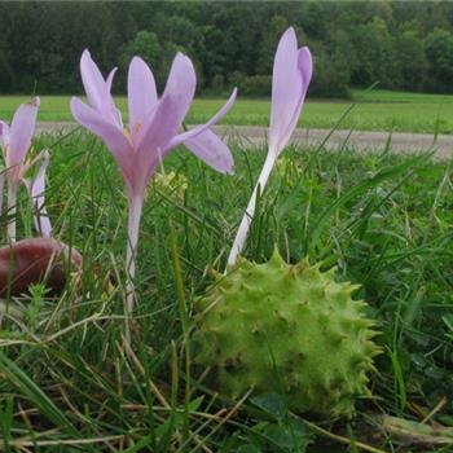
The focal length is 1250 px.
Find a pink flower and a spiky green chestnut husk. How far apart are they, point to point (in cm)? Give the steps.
Pink flower: pixel (146, 131), depth ≈ 36.6 cm
Spiky green chestnut husk: pixel (286, 335), depth ≈ 36.9 cm
Difference across the image ≈ 7.3 cm
Depth difference = 36.9 - 36.6 = 0.3 cm
Distance = √(difference across the image² + depth difference²) = √(7.3² + 0.3²) = 7.3 cm
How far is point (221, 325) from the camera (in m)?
0.375
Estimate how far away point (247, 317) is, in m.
0.372
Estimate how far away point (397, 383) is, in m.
0.407
